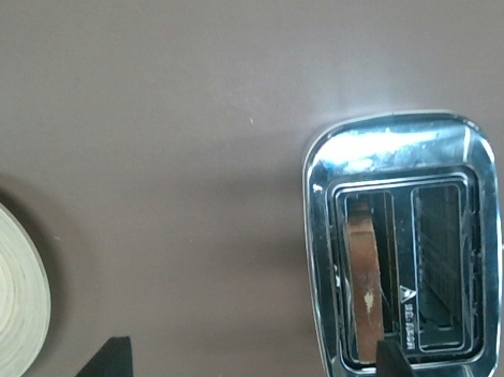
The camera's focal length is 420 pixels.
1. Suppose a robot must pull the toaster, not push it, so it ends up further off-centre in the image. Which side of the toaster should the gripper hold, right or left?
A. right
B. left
A
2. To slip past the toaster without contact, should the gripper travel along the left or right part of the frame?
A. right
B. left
B
